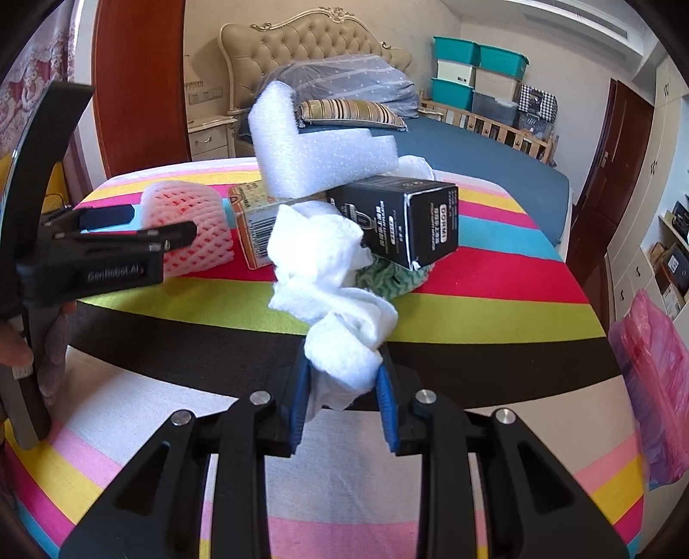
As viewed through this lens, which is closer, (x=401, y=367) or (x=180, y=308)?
(x=401, y=367)

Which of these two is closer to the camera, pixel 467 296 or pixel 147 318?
pixel 147 318

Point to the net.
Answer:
[194,250]

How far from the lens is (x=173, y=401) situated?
0.384ft

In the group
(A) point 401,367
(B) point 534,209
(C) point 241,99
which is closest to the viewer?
(A) point 401,367

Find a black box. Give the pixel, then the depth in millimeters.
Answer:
[409, 219], 116 millimeters

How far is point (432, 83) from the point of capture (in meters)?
2.552

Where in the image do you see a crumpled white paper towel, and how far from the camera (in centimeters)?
[327,267], 11.4 centimeters

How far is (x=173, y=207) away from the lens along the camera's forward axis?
0.169 metres

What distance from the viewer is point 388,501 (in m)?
0.092

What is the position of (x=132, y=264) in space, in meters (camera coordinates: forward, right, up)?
(0.102, -0.107, 0.009)

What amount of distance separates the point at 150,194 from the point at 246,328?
13.7 centimetres

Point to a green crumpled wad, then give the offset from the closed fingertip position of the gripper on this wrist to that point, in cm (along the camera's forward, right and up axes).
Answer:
(396, 280), offset (3.4, 3.2, 3.9)

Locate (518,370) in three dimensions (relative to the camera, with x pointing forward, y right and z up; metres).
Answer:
(0.143, 0.117, -0.059)

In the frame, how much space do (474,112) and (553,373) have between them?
3395 millimetres

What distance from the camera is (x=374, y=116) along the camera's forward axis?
45.29 inches

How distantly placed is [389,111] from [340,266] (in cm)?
143.2

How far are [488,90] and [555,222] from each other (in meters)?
2.670

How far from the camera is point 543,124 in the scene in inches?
74.03

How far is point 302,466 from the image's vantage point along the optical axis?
0.103m

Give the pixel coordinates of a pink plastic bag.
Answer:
(655, 387)

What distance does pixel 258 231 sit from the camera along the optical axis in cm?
17.3
